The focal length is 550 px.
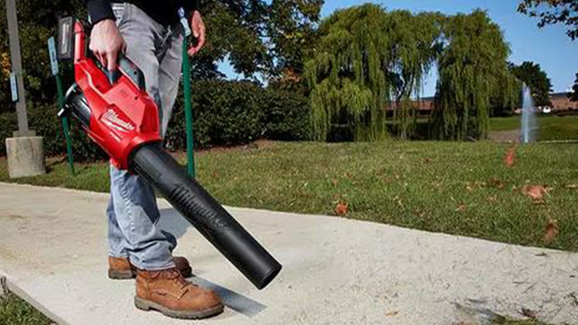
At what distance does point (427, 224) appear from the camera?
355cm

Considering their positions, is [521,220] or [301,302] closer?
[301,302]

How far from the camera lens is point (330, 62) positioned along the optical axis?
1855cm

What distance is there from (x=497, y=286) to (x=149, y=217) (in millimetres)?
1429

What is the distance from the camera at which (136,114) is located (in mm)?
1734

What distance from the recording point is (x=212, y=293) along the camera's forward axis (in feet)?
6.79

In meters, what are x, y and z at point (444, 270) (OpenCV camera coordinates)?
(0.69, 0.48, 2.46)

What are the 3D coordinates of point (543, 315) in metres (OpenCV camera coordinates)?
(0.87, 0.53, 1.91)

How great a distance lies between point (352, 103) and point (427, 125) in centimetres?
325

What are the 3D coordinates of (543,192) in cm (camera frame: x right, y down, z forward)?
(203, 24, 440)

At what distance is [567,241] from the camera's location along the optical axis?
2957 millimetres

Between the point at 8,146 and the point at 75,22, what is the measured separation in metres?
8.47

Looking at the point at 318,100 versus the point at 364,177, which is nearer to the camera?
the point at 364,177

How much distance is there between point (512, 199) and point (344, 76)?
1473cm

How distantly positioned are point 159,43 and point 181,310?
3.50 ft

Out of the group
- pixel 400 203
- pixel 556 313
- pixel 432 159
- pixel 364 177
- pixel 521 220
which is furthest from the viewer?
pixel 432 159

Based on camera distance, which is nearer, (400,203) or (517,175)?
(400,203)

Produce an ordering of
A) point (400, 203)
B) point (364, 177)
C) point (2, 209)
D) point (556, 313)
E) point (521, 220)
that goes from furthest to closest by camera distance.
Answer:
point (364, 177)
point (2, 209)
point (400, 203)
point (521, 220)
point (556, 313)

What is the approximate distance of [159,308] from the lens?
207 centimetres

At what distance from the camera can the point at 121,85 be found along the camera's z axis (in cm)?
180

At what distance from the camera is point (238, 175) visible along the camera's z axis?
7112mm

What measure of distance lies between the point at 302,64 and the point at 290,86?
0.87 m

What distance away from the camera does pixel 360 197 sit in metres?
4.66
